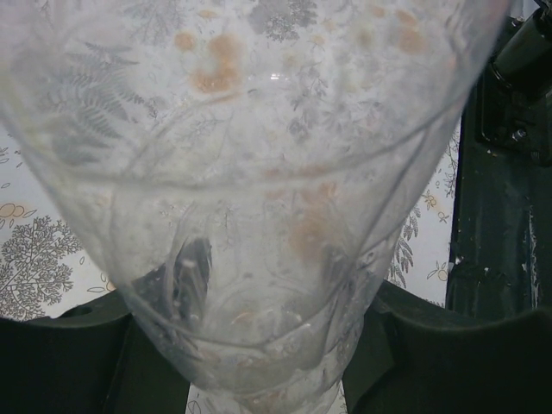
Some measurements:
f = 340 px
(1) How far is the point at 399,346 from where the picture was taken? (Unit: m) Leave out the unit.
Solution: 0.061
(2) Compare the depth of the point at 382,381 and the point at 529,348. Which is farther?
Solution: point at 382,381
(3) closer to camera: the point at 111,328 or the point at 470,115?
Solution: point at 111,328
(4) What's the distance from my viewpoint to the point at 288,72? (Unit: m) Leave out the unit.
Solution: 0.327
